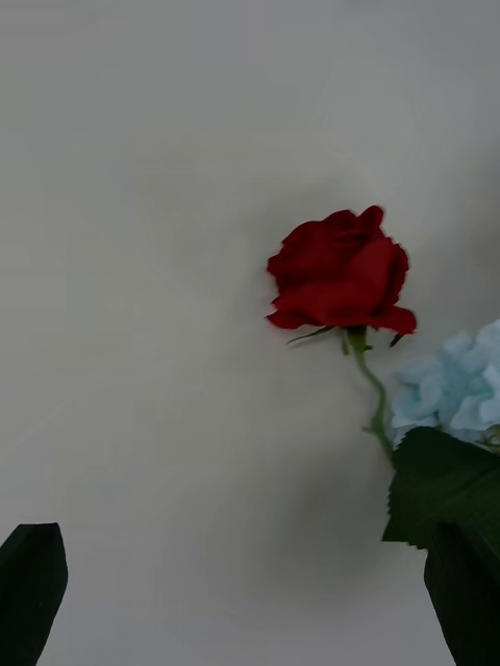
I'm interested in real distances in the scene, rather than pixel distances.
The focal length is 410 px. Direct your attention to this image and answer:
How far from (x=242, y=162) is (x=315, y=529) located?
0.835 ft

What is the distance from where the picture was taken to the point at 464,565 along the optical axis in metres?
0.083

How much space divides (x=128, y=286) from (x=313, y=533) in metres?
0.208

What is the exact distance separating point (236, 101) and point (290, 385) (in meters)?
0.193

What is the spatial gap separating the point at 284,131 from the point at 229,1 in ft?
0.303

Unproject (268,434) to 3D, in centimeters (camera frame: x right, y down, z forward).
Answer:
(1.4, 6.8, 27.4)

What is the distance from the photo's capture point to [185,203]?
0.263 metres

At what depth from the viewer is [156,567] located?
260mm

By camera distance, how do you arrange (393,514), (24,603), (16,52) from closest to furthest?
(24,603)
(393,514)
(16,52)

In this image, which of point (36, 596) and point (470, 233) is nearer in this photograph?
point (36, 596)

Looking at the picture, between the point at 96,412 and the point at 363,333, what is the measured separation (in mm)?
170

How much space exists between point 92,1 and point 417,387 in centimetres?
31.9

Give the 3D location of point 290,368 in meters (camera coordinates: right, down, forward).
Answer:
(0.029, 0.024, 0.277)

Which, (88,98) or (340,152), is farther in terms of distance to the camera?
(340,152)

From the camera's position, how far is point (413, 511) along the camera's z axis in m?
0.210

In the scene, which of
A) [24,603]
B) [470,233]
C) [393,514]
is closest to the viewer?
[24,603]

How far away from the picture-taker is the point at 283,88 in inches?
10.86

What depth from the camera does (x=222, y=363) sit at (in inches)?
10.55

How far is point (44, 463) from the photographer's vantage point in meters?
0.247

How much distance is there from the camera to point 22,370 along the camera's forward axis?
9.62 inches

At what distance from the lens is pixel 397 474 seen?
0.721ft

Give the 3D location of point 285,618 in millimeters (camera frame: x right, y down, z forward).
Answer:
(26, 196, 277)

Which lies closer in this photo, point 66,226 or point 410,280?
point 66,226
